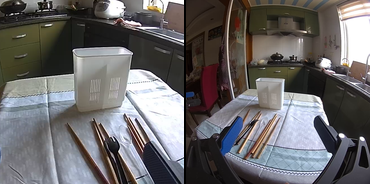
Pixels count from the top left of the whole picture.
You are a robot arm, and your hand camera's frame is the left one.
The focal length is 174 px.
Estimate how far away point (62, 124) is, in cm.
42.0
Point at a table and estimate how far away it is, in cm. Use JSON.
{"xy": [28, 145], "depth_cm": 36.1}
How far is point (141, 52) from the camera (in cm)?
117.6
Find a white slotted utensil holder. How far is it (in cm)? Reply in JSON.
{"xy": [102, 79], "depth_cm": 41.7}
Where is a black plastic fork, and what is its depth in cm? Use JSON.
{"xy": [117, 164], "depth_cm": 31.2}
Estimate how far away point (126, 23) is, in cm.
125.0
